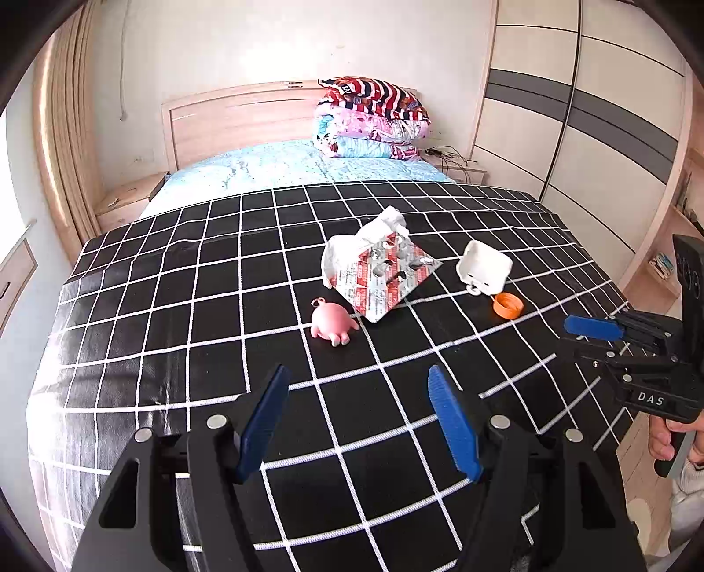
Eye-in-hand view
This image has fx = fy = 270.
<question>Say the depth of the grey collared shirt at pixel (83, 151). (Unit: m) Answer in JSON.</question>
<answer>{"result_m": null}</answer>
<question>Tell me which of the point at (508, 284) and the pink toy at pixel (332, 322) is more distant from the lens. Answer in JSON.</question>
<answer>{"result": "point at (508, 284)"}</answer>
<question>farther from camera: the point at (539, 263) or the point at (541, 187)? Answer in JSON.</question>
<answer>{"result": "point at (541, 187)"}</answer>
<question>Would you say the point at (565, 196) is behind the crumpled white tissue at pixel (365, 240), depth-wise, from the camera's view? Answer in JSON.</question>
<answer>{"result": true}</answer>
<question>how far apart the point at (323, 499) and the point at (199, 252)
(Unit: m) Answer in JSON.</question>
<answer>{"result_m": 0.270}</answer>
